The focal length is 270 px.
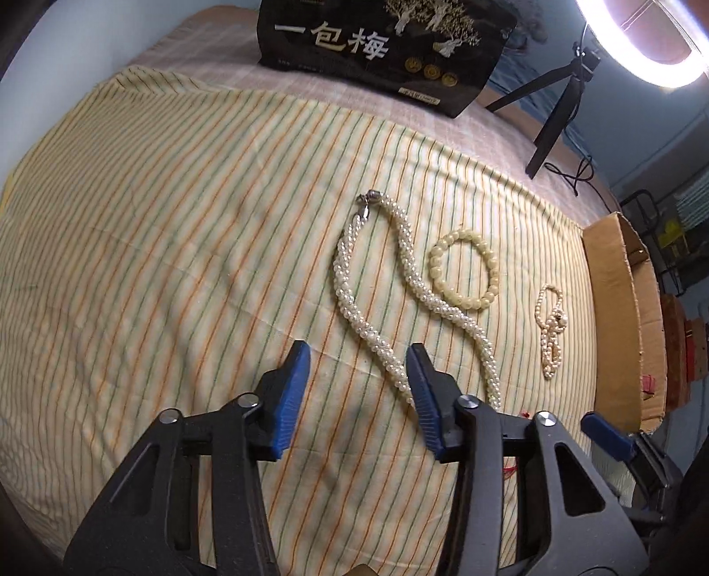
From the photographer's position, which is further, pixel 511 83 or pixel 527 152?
pixel 511 83

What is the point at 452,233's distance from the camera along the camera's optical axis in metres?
0.181

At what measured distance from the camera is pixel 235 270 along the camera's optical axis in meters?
0.134

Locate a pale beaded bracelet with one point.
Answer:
[465,275]

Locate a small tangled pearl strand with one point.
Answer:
[550,328]

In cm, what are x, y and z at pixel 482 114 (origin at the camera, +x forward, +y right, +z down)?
(28.7, 17.0, -22.2)

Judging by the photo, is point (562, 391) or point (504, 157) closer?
point (562, 391)

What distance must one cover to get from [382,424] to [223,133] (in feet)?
0.697

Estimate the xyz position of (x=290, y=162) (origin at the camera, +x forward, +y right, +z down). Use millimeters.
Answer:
(166, -43, -78)

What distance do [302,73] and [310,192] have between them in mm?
160

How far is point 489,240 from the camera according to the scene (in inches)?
7.62

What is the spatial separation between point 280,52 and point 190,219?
0.197 meters

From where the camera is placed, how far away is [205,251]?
0.432 ft

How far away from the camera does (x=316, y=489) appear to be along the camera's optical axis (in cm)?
10.8

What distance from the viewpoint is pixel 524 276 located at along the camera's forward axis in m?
0.194

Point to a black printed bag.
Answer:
(381,44)

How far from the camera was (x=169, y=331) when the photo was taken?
0.113 m

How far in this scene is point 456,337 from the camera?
0.158 metres

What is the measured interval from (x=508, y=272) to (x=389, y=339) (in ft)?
0.380

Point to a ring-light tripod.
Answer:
[554, 115]

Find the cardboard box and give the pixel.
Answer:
(621, 319)

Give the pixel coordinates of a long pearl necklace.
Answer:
(390, 288)

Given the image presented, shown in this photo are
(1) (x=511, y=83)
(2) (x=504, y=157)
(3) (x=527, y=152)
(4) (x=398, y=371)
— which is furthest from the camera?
(1) (x=511, y=83)
